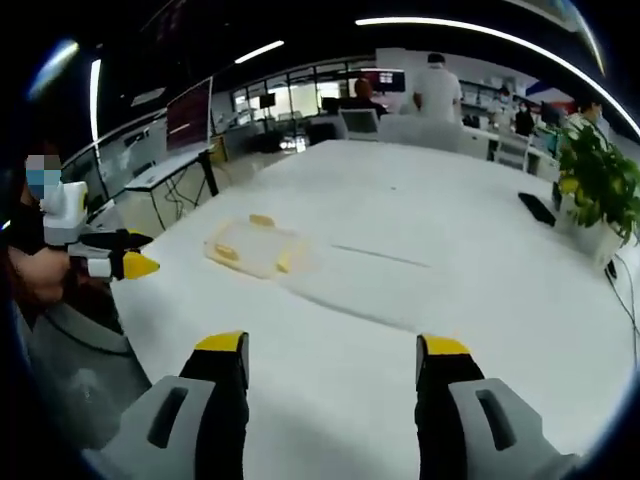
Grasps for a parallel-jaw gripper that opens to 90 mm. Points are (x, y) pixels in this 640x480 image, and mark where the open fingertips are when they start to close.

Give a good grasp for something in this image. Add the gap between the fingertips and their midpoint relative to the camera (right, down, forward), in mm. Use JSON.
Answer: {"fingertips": [[211, 257], [247, 263]], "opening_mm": 83, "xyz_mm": [-163, 28, 317]}

